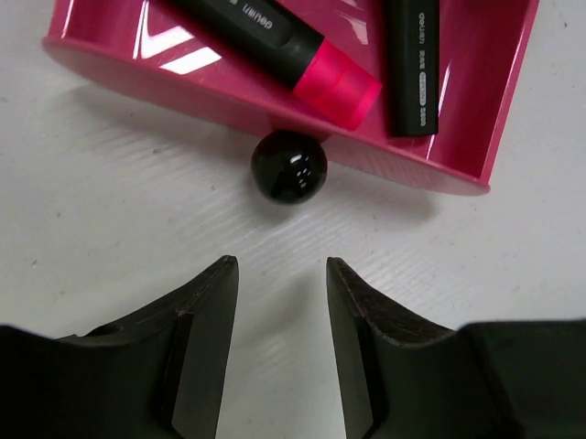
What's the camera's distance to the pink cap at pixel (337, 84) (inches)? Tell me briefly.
5.8 in or so.

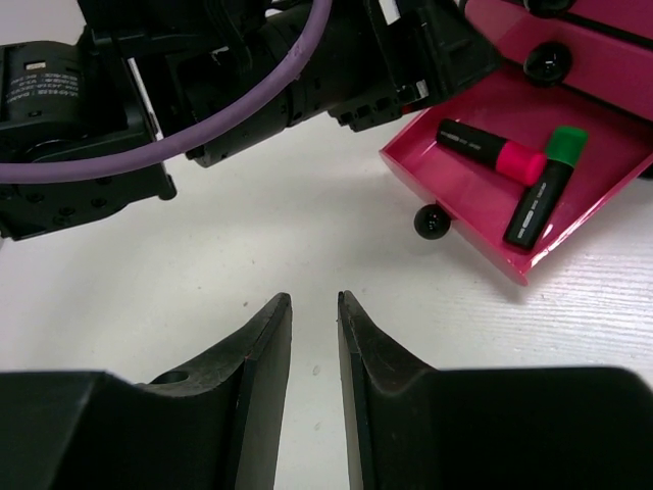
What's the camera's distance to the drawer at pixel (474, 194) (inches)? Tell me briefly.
13.9 in or so.

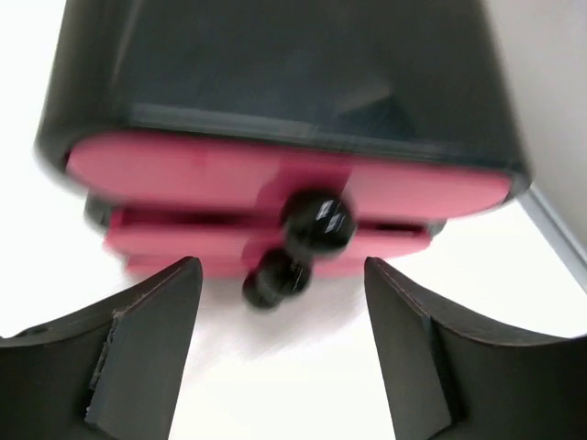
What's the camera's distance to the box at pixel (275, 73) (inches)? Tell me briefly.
4.6 in or so.

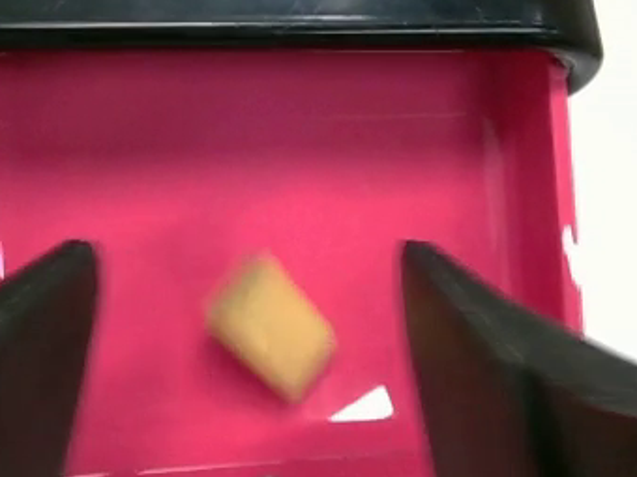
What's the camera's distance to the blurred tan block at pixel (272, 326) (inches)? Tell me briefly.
8.2 in or so.

